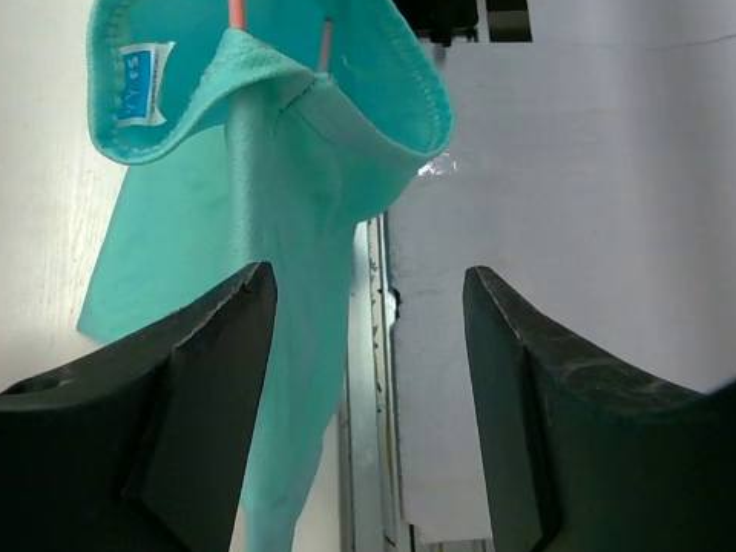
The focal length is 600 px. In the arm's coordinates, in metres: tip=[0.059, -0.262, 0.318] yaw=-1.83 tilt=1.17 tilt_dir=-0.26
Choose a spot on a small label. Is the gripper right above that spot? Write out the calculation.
Small label: pixel (143, 60)
Going straight down, the gripper lands at: (377, 350)
Offset right in the picture ≈ -0.066 m
Offset up in the picture ≈ 0.064 m
Picture right, in the arm's axes = (cos(yaw), sin(yaw)) = (cos(-1.83), sin(-1.83)) = (-0.256, -0.967)
Picture up, in the arm's axes = (-sin(yaw), cos(yaw)) = (0.967, -0.256)
Move = offset right × picture right + offset up × picture up = -0.066 × (-0.256, -0.967) + 0.064 × (0.967, -0.256) = (0.079, 0.047) m
New position = tip + move = (0.059, -0.262) + (0.079, 0.047) = (0.138, -0.215) m
Length of the move = √(0.079² + 0.047²) = 0.092 m
Lined up (within 0.02 m)? 0.092 ≥ 0.02, so no
